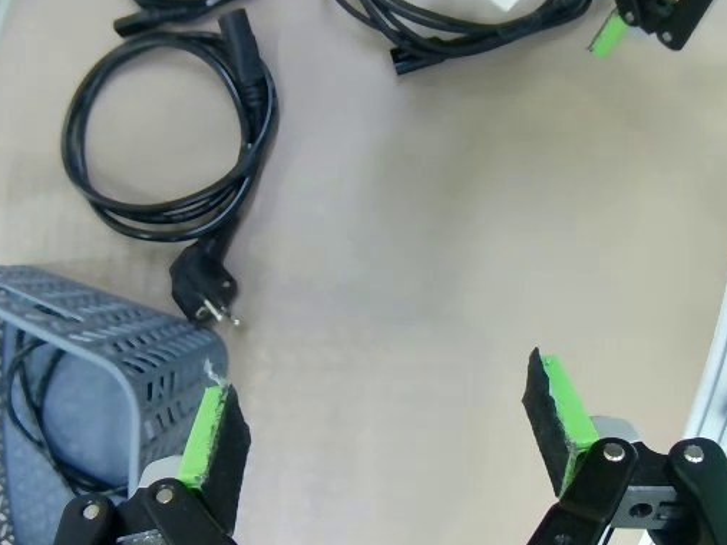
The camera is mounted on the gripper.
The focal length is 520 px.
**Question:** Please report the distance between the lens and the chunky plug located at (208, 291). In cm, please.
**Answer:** 29.8

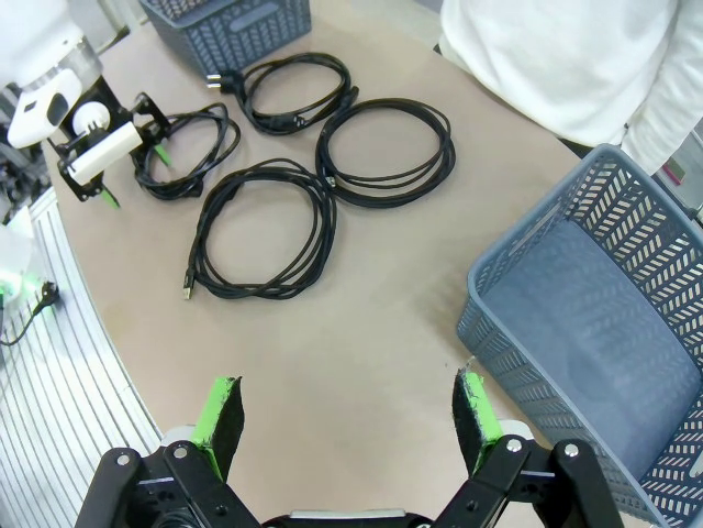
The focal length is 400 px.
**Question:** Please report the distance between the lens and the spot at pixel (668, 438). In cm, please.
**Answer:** 31.0

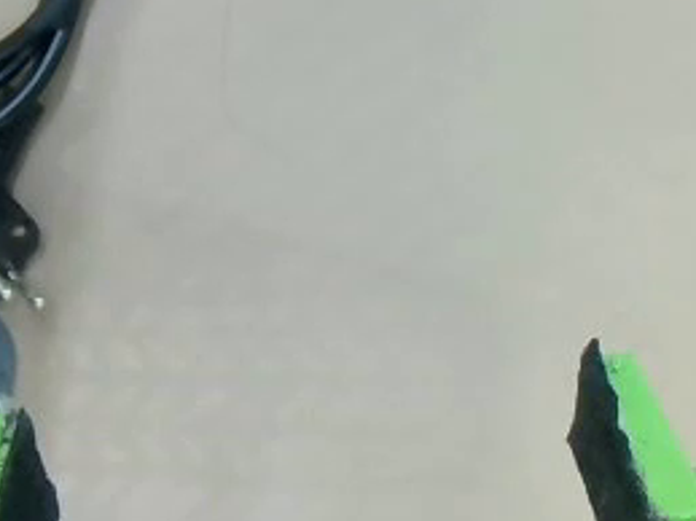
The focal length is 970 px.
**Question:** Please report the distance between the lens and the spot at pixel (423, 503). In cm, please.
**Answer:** 32.1

